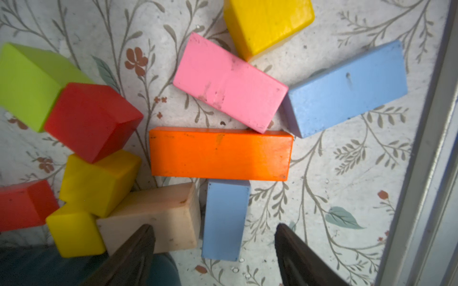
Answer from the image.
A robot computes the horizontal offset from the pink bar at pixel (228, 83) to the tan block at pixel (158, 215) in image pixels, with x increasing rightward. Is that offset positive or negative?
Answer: negative
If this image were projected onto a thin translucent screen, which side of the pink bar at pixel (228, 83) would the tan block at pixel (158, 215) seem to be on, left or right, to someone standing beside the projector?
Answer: left
